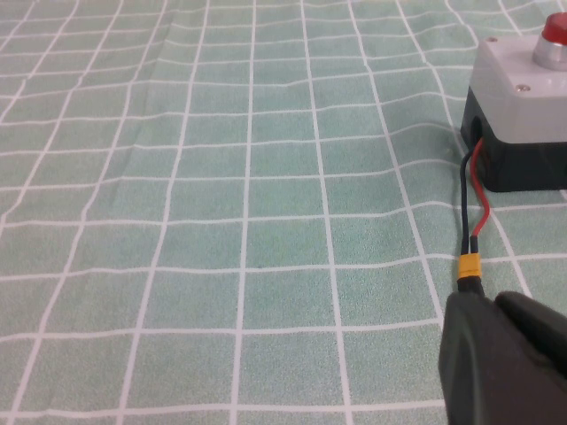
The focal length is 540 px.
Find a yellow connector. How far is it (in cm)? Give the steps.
Pixel: (469, 261)
Edges: (458, 266), (480, 264)
Size in pixels = √((480 - 458)² + (266 - 264)²) = 22 px
Real size ≈ 1.1 cm
Depth = focal length × real size / size in pixels = 540 × 1.1 / 22 = 27.0 cm
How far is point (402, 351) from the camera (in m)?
0.25
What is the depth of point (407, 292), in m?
0.28
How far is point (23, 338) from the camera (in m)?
0.29
